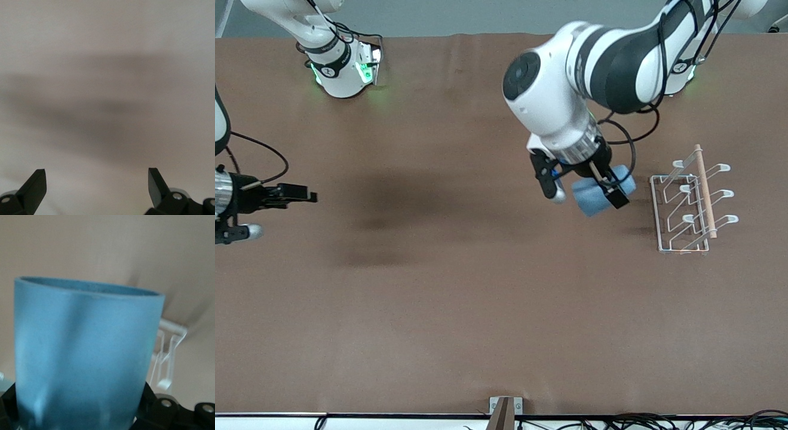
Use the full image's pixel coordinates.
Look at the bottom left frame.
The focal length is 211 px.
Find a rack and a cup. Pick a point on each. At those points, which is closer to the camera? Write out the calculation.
Rack: at (168, 353), depth ≈ 57.0 cm
Cup: at (87, 357), depth ≈ 9.0 cm
Compare the depths: 9.0 < 57.0
Closer: cup
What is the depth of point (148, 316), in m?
0.094
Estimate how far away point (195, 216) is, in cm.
34.7
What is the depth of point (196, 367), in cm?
57.6
